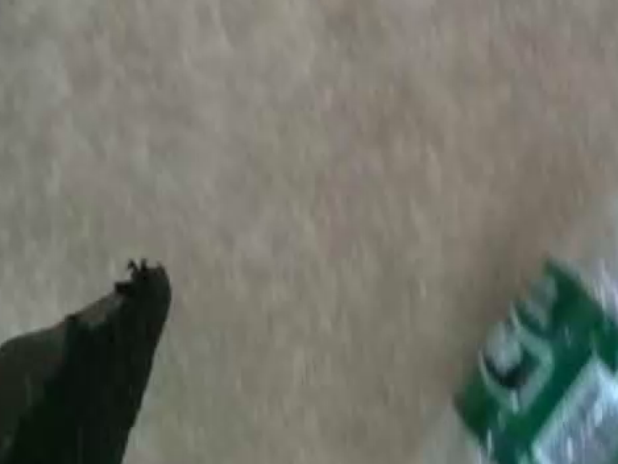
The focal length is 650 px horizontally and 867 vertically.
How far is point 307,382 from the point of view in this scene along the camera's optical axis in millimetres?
272

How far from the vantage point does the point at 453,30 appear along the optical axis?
28.1 cm

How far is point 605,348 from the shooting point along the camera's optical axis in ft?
0.687

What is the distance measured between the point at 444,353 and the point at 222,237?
0.340ft

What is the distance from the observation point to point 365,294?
0.893ft

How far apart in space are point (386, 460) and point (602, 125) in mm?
140

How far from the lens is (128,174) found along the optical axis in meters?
0.300

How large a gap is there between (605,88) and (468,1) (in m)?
0.066

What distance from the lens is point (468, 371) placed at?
0.852 feet

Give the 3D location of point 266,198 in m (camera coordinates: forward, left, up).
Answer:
(0.286, 0.017, 0.010)

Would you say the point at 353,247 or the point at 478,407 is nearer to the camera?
the point at 478,407

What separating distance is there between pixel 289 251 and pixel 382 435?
0.071 meters

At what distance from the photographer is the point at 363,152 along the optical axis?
0.281 m

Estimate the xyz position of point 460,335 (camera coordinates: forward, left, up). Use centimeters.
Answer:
(26.2, -6.4, -3.3)

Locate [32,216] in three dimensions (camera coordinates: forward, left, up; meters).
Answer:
(0.306, 0.123, 0.004)

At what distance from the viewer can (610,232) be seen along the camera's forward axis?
25.5 centimetres

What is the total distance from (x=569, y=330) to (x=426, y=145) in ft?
0.294

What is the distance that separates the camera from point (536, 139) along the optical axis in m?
0.268

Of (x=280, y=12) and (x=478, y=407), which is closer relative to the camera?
(x=478, y=407)

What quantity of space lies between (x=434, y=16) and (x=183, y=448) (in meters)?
0.178
